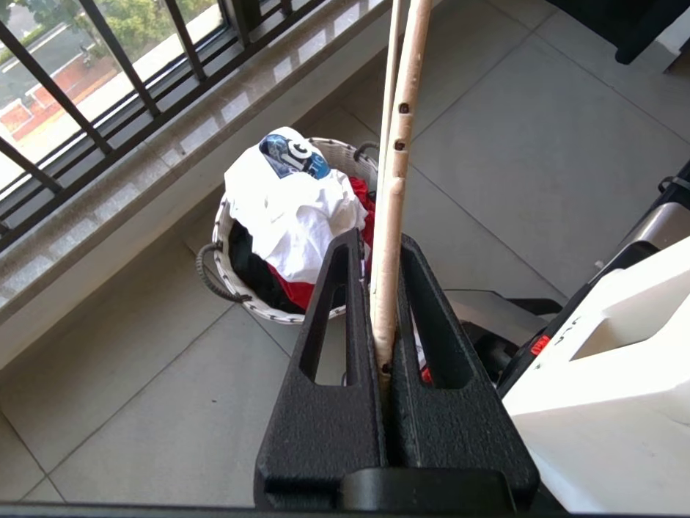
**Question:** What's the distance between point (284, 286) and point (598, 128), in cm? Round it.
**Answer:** 102

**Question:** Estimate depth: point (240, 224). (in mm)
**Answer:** 958

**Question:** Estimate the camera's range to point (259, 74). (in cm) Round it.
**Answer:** 109

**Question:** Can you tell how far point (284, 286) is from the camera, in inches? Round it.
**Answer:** 35

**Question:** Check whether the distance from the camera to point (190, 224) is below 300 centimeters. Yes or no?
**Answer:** yes

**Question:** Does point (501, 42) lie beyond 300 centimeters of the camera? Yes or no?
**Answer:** no

